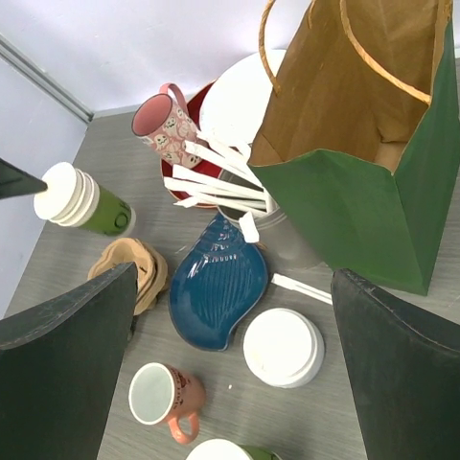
the orange-pink handle seen at (182, 438) vs the blue dish closest	orange-pink handle
longest extent of the mug seen at (165, 395) (millimetres)	95
more remote of the mug seen at (165, 395) and the pink handle seen at (165, 86)	pink handle
lens-to-red plate distance (millimetres)	751
